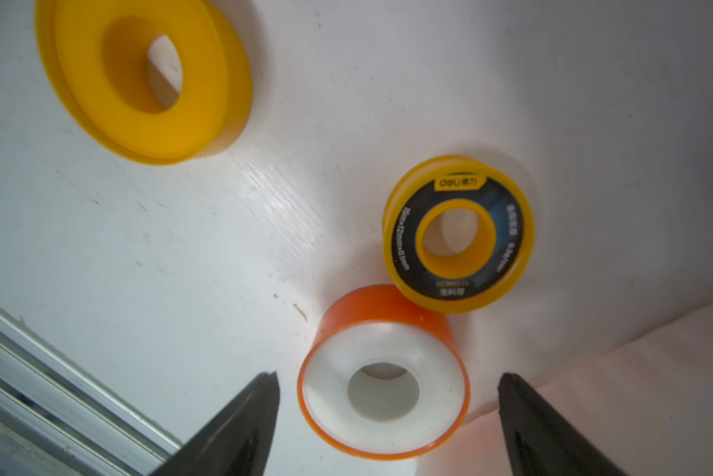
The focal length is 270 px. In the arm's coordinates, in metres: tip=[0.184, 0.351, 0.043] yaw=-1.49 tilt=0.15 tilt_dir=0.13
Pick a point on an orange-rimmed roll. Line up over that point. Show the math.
Orange-rimmed roll: at (386, 336)
Spot straight below the gripper: (384, 366)
Gap right in the picture: about 0.001 m
Gap up in the picture: about 0.013 m
Picture right, in the arm's axes = (cos(yaw), sin(yaw)) = (cos(-1.49), sin(-1.49)) = (0.081, -0.997)
Picture up, in the arm's axes = (-sin(yaw), cos(yaw)) = (0.997, 0.081)
Move = gap right * picture right + gap up * picture up = 0.001 * (0.081, -0.997) + 0.013 * (0.997, 0.081) = (0.013, 0.000) m
Goal = tip + move = (0.184, 0.351) + (0.013, 0.000) = (0.197, 0.351) m
Distance to move = sqrt(0.013^2 + 0.000^2) = 0.013 m
Lined up already (within 0.02 m)? 0.013 < 0.02, so yes
